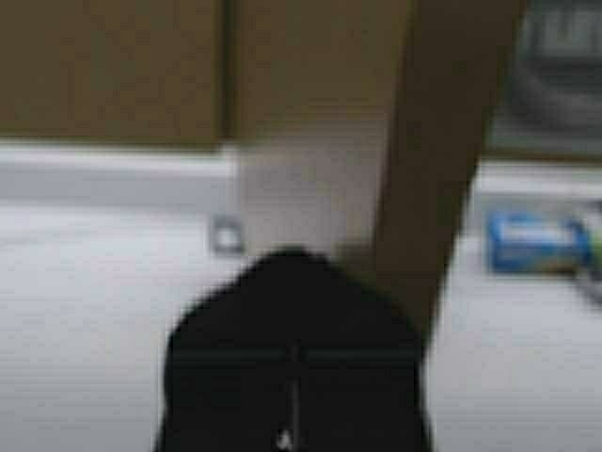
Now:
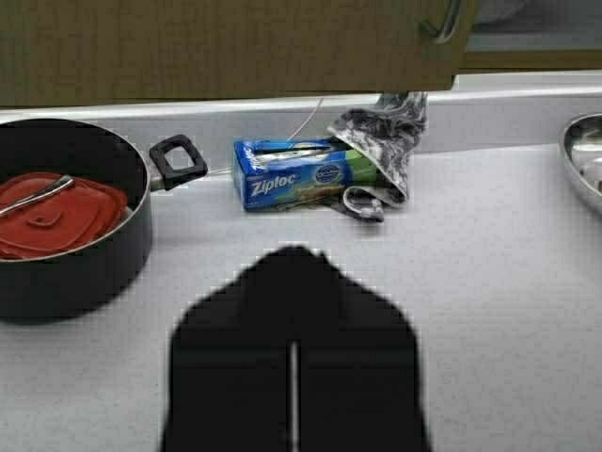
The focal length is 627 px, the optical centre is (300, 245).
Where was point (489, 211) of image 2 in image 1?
out of view
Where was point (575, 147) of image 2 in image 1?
out of view
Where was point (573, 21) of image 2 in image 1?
out of view
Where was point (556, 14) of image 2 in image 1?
out of view
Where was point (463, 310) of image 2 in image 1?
out of view
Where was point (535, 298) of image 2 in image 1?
out of view
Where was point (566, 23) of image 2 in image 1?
out of view
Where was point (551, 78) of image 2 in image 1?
out of view
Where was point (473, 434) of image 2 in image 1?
out of view
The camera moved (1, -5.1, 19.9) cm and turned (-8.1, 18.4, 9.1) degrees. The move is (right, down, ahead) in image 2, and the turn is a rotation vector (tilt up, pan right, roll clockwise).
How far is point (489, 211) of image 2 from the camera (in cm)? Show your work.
Match in image 1: out of view, so can't triangulate
Depth by eye ≈ 84.9 cm
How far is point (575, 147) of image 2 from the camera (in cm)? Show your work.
Match in image 1: out of view, so can't triangulate
Depth by eye ≈ 92.3 cm
